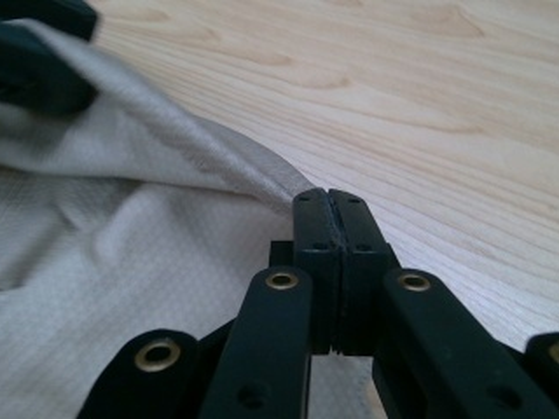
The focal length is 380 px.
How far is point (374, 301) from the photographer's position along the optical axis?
0.076 metres

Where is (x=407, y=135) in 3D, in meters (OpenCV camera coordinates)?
(0.057, -0.033, 0.164)

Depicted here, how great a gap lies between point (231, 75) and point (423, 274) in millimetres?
155

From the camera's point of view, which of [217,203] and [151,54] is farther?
[151,54]

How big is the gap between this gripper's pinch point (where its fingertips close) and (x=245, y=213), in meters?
0.036

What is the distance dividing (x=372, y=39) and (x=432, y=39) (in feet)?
0.098

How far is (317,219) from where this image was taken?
88 millimetres

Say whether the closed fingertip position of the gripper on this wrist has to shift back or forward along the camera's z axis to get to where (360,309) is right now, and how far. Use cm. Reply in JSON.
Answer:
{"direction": "back", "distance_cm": 3.5}

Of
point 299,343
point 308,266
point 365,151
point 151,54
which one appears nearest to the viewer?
point 299,343

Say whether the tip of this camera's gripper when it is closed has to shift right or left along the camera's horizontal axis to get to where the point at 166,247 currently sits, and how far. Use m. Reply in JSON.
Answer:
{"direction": "left", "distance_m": 0.053}

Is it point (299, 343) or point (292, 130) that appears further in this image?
point (292, 130)

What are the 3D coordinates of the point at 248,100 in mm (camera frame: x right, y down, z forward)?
(-15, -53, 184)

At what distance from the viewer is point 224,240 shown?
0.437ft

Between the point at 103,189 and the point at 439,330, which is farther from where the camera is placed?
the point at 103,189

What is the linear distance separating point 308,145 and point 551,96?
113 mm

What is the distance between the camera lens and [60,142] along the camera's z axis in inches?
5.76

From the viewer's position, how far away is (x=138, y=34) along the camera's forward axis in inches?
8.58

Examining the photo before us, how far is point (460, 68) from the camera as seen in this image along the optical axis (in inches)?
7.07

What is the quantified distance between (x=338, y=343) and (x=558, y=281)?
0.323ft

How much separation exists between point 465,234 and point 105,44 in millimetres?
211

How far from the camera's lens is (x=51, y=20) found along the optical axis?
4.14 inches

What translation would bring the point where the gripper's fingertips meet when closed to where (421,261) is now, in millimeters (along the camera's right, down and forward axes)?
(39, 10, 26)

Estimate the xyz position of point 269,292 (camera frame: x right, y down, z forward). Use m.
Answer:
(-0.002, 0.015, 0.066)

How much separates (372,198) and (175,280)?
0.081m

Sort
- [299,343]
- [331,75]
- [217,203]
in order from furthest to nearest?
[331,75]
[217,203]
[299,343]

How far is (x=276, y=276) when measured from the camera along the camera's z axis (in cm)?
7.0

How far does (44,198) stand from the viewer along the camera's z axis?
0.153 m
